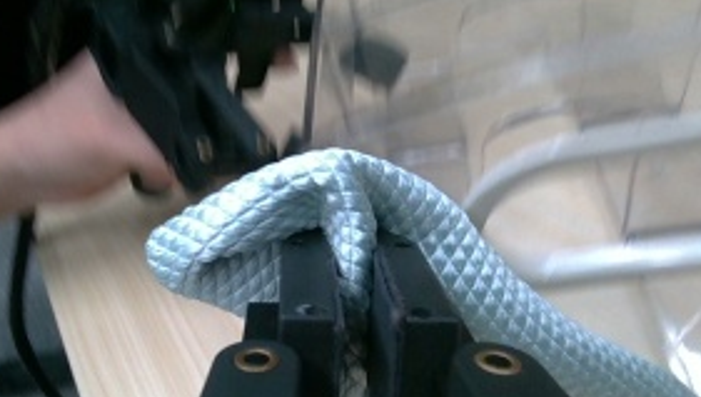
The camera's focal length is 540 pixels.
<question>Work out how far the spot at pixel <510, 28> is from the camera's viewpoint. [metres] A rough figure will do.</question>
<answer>0.38 metres</answer>
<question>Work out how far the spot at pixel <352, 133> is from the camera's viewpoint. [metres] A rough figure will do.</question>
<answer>0.34 metres</answer>
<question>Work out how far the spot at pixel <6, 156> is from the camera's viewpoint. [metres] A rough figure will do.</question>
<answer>0.24 metres</answer>
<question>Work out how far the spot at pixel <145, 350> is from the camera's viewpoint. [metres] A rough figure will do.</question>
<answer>0.25 metres</answer>
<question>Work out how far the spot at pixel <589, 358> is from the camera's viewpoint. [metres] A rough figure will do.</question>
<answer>0.11 metres</answer>
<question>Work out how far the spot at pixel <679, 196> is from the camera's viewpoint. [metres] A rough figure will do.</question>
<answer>0.26 metres</answer>
